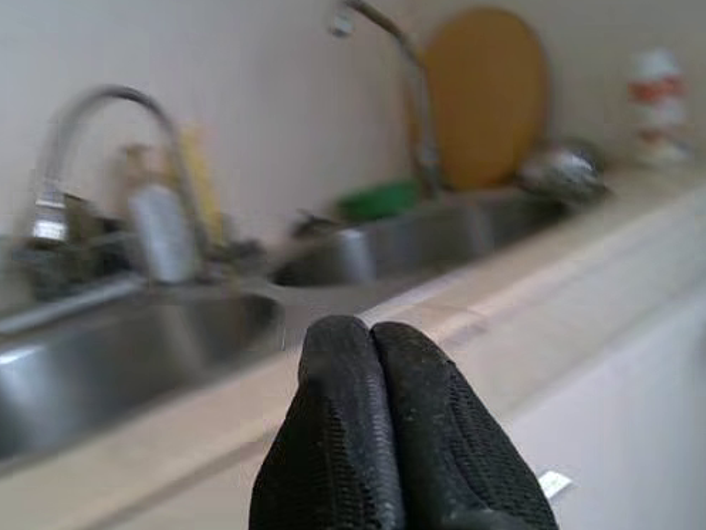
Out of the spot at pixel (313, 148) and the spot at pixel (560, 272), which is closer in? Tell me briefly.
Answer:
The spot at pixel (560, 272), by the look of it.
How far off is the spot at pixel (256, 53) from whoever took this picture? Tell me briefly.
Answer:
About 897 mm.
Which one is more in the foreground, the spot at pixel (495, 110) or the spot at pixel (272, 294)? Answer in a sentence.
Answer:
That's the spot at pixel (272, 294).
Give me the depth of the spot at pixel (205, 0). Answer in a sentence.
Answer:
It's about 857 mm away.
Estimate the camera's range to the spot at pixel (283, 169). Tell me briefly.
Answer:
Close to 928 mm.
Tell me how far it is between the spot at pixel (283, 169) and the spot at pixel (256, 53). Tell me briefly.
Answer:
Straight line: 181 mm.
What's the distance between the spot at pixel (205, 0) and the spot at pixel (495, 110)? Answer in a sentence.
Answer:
They're about 471 mm apart.
